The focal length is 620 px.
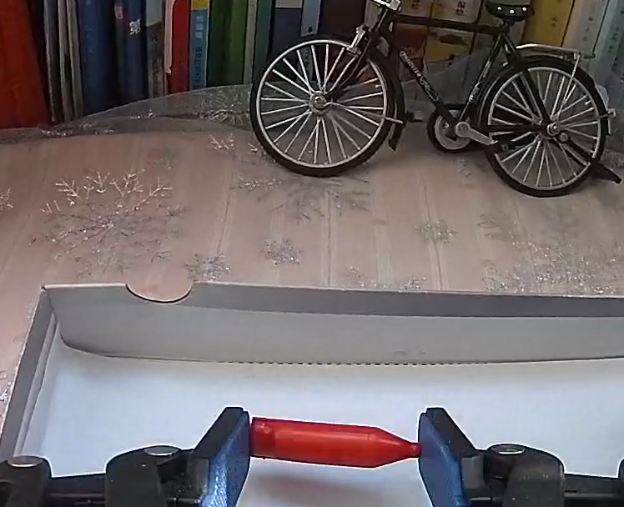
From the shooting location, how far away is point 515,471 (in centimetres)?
9.1

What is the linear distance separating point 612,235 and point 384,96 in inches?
5.02

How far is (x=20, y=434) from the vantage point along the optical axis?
157 millimetres

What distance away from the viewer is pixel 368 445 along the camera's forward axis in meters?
0.151

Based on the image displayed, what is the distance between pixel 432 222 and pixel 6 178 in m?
0.192

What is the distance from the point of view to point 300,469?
175mm

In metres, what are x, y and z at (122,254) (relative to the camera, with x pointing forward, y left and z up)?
(0.238, 0.075, 0.000)

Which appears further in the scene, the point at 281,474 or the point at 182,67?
the point at 182,67

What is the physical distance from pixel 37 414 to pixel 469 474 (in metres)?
0.130

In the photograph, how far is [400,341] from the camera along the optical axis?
0.198 metres

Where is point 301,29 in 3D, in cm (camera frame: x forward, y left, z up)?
(29.9, 0.6, 11.2)

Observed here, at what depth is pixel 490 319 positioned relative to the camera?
7.68 inches

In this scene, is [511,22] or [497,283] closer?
[497,283]

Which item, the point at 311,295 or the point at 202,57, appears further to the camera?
the point at 202,57

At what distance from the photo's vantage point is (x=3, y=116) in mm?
279

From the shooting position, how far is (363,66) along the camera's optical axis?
28.3 cm

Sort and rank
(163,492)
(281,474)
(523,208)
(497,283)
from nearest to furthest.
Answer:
(163,492) → (281,474) → (497,283) → (523,208)

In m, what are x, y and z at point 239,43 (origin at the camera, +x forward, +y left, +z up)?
(0.300, 0.037, 0.105)

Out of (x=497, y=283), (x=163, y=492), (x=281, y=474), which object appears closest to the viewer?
(x=163, y=492)

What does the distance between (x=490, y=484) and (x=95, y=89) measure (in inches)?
10.54

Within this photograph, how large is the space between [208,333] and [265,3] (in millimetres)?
176

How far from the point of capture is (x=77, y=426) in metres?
0.174

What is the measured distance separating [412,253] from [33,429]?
161 mm
